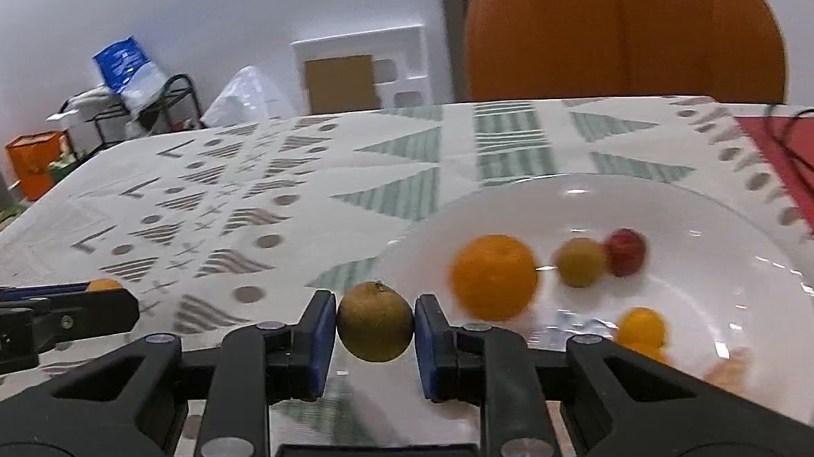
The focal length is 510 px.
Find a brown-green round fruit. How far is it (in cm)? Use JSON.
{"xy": [375, 330], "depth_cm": 12.6}
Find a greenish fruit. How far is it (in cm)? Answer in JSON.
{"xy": [581, 261], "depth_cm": 23.8}
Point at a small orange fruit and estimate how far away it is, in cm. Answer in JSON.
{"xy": [640, 326], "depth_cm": 18.9}
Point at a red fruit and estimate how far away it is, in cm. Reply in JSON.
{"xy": [626, 251], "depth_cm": 23.7}
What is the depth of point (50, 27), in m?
1.933
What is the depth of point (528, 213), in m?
0.271
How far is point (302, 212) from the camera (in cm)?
35.8
